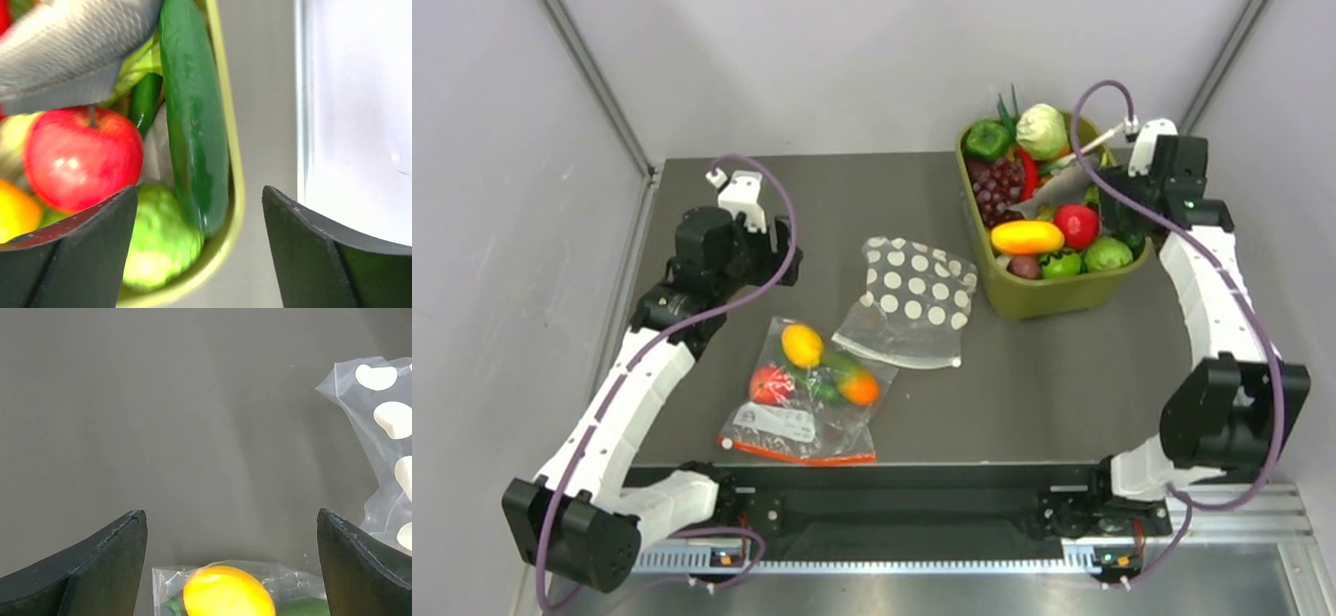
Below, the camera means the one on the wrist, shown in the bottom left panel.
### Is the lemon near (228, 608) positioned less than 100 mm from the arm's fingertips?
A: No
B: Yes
A

